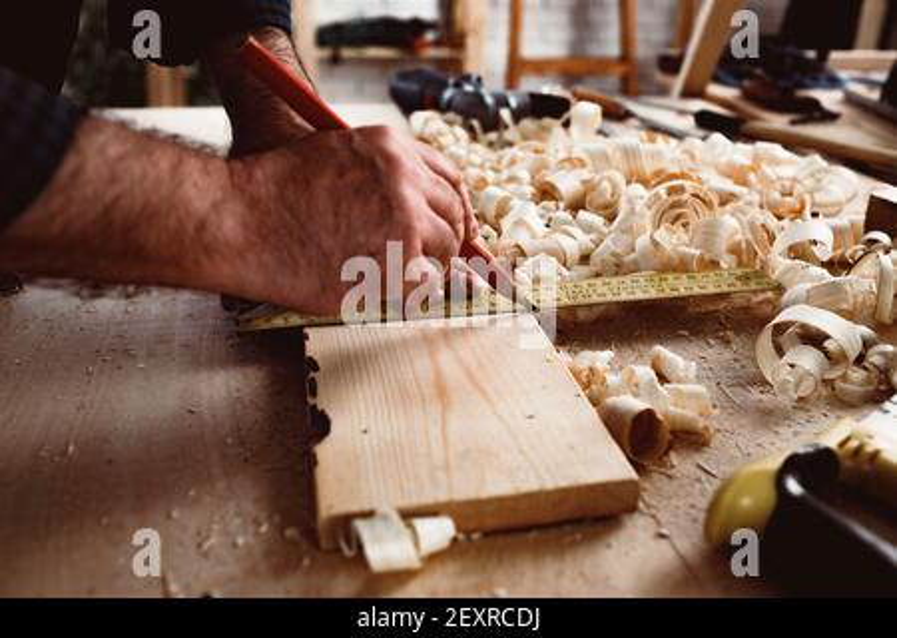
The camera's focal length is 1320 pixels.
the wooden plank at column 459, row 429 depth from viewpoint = 56.2 cm
